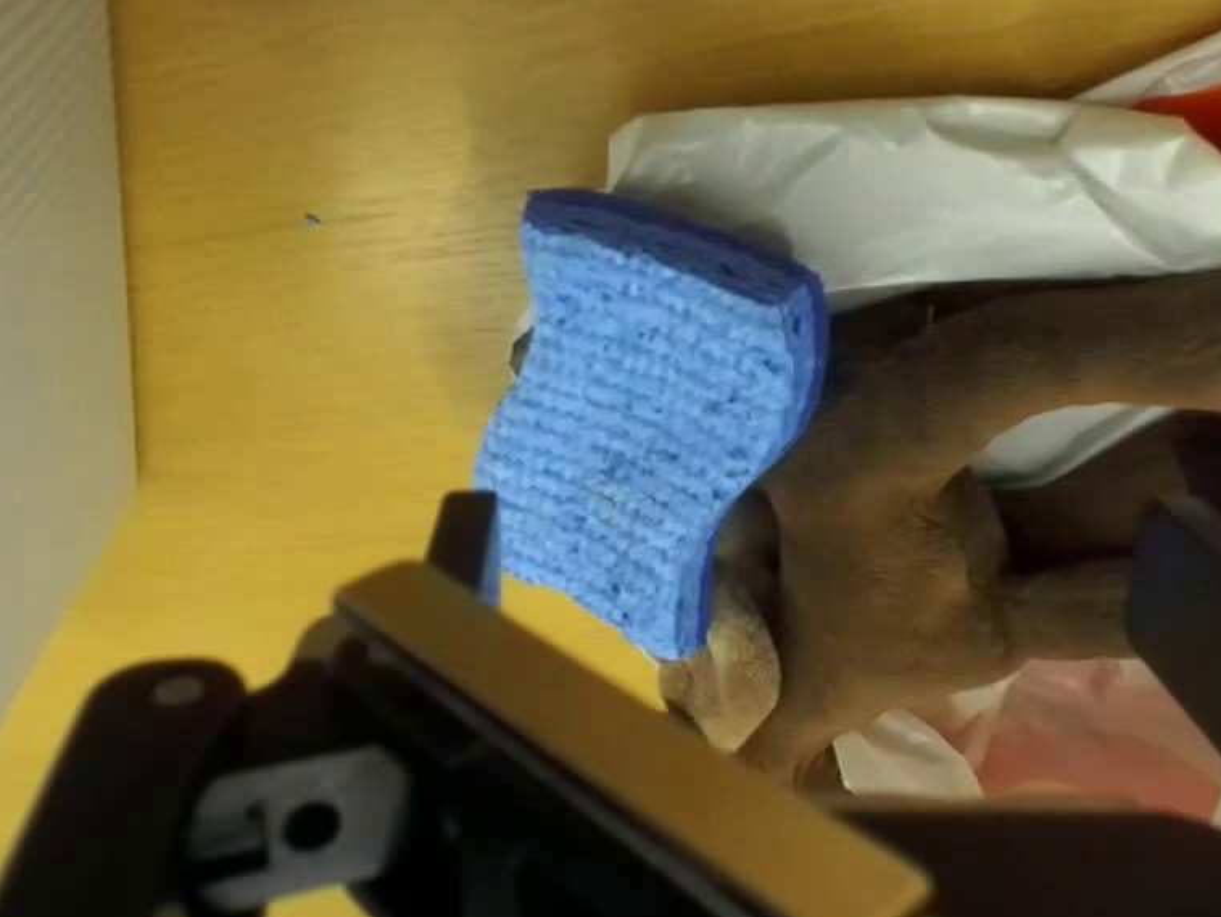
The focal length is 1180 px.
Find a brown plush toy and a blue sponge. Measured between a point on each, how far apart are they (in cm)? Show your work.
Brown plush toy: at (909, 580), depth: about 27.5 cm
Blue sponge: at (651, 414), depth: about 26.1 cm
Difference across the image: about 7.2 cm
Depth difference = 27.5 - 26.1 = 1.4 cm
Total distance = sqrt(difference across the image^2 + depth difference^2) = sqrt(7.2^2 + 1.4^2) = 7.3 cm
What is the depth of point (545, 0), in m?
0.260
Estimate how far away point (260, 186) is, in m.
0.317
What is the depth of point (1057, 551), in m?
0.281
